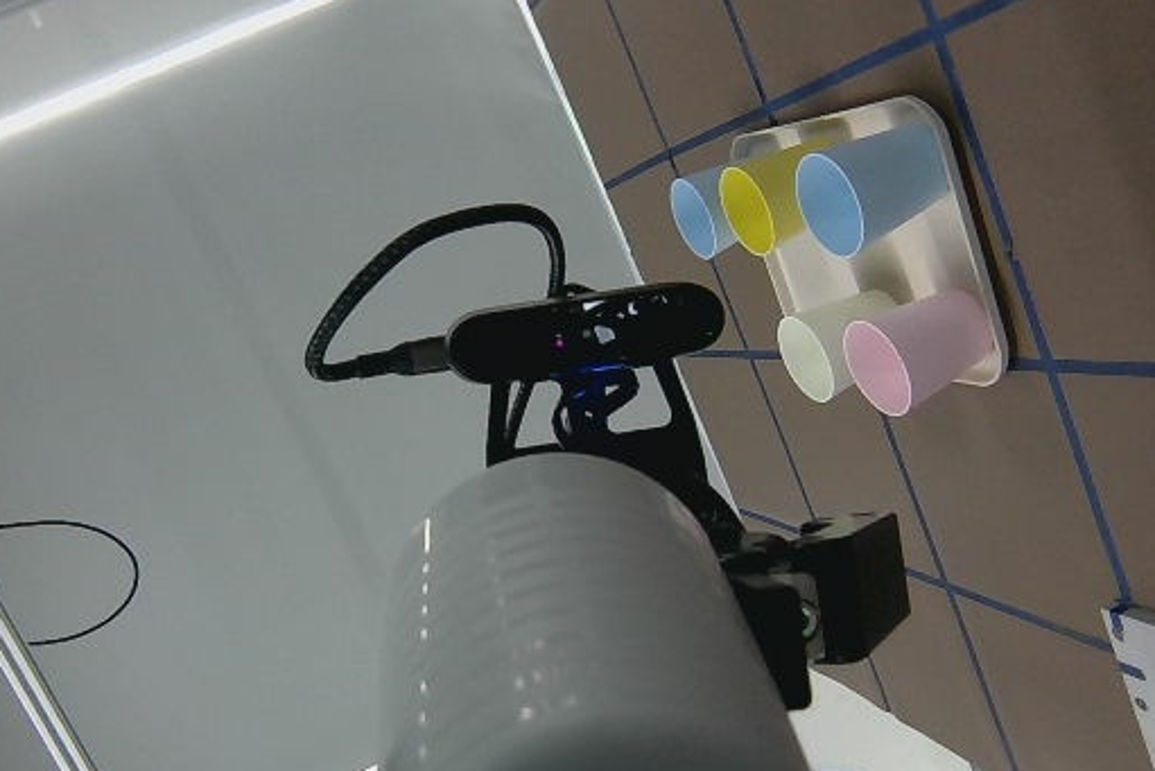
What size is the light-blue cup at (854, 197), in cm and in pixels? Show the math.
Physical size ≈ 9.7 cm
Edges: (805, 214), (942, 168)
Apparent size = sqrt((942 - 805)^2 + (214 - 168)^2) = 145 px
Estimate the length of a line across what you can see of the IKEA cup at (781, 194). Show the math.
Physical size ≈ 6.4 cm
Edges: (770, 154), (792, 233)
Apparent size = sqrt((792 - 770)^2 + (233 - 154)^2) = 82 px
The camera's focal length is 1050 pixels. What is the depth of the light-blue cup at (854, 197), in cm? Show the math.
Depth = focal length * physical size / apparent size = 1050 * 9.7 / 145 = 70.2 cm
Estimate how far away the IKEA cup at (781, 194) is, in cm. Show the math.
Depth = focal length * physical size / apparent size = 1050 * 6.4 / 82 = 82.0 cm
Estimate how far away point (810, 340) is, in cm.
86.3
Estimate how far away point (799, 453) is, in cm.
118.3
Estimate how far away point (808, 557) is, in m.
0.244
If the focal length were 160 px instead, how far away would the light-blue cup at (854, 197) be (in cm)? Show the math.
Depth = focal length * physical size / apparent size = 160 * 9.7 / 145 = 10.7 cm
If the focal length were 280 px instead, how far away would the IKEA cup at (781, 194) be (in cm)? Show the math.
Depth = focal length * physical size / apparent size = 280 * 6.4 / 82 = 21.9 cm
